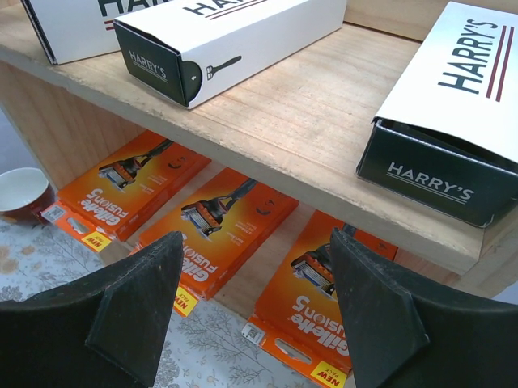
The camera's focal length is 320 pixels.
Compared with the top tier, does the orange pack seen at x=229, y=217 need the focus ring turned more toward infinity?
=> yes
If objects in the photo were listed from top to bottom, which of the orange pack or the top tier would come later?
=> the orange pack
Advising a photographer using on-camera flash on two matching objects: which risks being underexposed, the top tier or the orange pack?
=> the orange pack
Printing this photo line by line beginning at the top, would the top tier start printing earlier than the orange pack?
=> yes
